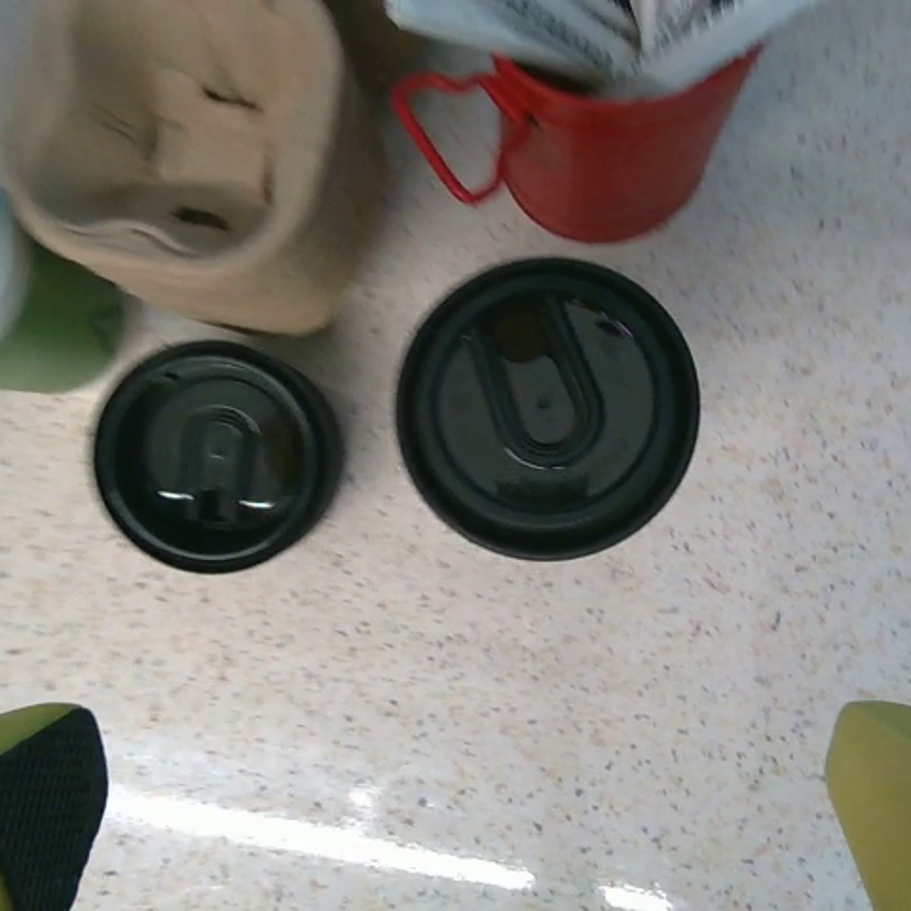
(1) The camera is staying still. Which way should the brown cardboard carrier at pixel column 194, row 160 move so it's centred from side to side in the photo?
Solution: right
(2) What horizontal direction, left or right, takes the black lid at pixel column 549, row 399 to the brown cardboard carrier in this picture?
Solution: left
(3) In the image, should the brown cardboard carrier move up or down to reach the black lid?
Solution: down
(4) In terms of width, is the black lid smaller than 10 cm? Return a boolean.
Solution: true
